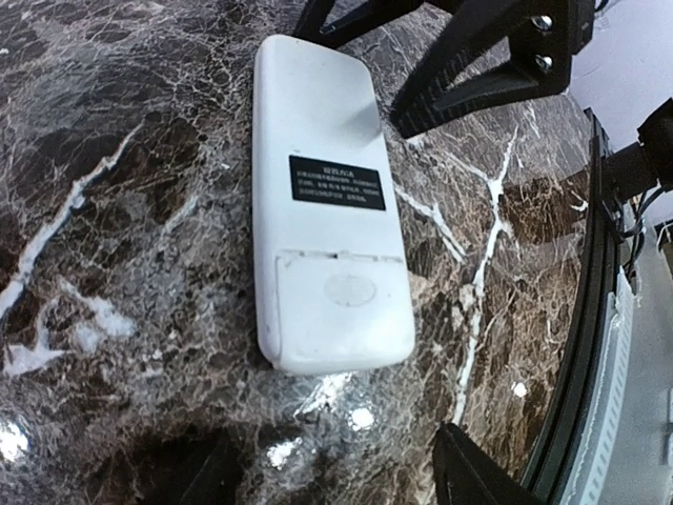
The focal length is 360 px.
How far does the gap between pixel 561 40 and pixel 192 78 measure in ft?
0.464

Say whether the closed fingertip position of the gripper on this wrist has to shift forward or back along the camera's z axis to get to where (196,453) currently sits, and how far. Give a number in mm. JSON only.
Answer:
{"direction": "back", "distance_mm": 19}

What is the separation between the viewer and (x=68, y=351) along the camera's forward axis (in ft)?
0.270

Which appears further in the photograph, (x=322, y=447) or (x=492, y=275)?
(x=492, y=275)

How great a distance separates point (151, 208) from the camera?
10.7 cm

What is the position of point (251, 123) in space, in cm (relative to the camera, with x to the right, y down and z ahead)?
(-3.0, -5.2, 13.5)

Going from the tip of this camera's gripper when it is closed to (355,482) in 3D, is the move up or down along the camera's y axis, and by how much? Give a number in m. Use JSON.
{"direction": "down", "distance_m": 0.027}

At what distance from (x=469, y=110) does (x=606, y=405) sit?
0.259 metres

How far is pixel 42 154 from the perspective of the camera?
92 millimetres

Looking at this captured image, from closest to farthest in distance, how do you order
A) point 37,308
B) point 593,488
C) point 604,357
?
1. point 37,308
2. point 593,488
3. point 604,357

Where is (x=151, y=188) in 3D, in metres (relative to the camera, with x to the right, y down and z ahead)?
(-0.058, -0.022, 0.109)

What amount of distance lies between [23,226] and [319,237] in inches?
3.77

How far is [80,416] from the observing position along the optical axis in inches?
3.08

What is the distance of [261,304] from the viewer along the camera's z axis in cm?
10.1

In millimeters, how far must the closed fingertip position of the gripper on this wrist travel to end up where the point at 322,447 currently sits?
21

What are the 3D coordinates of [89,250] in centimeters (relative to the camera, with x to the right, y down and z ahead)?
(-7.2, -0.1, 9.4)

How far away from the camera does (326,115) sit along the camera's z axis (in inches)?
5.11

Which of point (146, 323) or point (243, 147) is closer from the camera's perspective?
point (146, 323)

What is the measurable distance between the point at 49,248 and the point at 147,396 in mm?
53

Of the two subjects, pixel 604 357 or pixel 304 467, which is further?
pixel 604 357

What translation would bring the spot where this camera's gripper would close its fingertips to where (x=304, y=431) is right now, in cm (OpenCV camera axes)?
(-1.0, 0.4, 1.6)

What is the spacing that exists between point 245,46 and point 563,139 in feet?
1.133

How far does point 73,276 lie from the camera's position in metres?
0.089

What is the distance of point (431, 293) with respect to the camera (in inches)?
6.04

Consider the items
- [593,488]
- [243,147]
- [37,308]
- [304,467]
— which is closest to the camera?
[37,308]

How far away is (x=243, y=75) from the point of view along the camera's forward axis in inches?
5.55

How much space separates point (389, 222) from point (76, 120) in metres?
0.120
